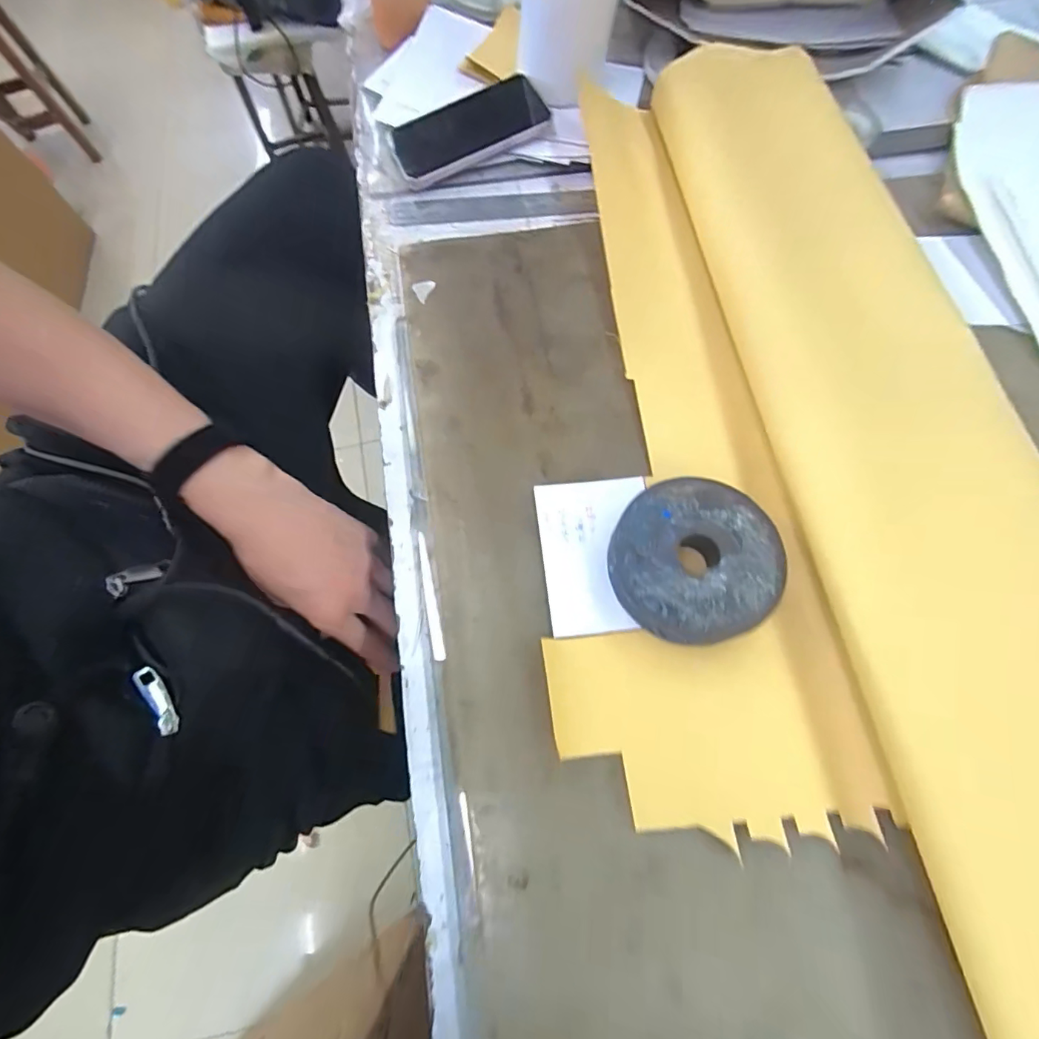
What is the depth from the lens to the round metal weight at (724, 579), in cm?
30.1
